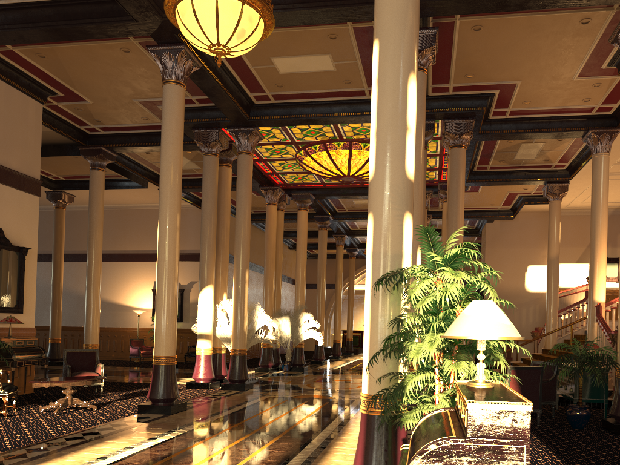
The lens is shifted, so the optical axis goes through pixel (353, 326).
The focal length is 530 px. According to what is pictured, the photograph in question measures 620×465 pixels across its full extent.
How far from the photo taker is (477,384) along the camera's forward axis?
2664 millimetres

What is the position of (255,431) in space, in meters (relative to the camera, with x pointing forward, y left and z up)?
(7.14, 1.29, -1.43)

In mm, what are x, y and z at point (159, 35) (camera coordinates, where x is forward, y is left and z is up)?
(8133, 3028, 4494)

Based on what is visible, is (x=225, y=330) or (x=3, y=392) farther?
(x=225, y=330)

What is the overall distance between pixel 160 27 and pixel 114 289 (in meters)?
15.4

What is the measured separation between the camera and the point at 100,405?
363 inches

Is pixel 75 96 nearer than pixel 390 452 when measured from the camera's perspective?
No

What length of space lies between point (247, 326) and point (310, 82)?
5.32 meters

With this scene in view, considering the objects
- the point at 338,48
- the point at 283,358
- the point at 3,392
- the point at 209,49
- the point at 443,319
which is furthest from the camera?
the point at 283,358

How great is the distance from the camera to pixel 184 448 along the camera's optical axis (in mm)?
6070

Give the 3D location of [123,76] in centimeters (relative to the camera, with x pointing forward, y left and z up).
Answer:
(1015, 447, 481)

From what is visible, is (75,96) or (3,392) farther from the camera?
(75,96)

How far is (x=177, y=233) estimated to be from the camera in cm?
860

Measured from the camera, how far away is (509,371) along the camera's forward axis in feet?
25.0

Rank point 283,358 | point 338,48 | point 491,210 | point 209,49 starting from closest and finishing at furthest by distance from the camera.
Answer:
point 209,49, point 338,48, point 491,210, point 283,358

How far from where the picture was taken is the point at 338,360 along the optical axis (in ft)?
78.3

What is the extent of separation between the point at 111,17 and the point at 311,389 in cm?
795

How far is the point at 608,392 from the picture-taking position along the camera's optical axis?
1022 cm

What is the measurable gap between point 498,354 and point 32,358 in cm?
961

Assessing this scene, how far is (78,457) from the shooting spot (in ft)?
18.3

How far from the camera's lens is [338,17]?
7.58 meters

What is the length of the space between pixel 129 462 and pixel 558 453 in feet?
15.6

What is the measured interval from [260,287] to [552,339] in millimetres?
14100
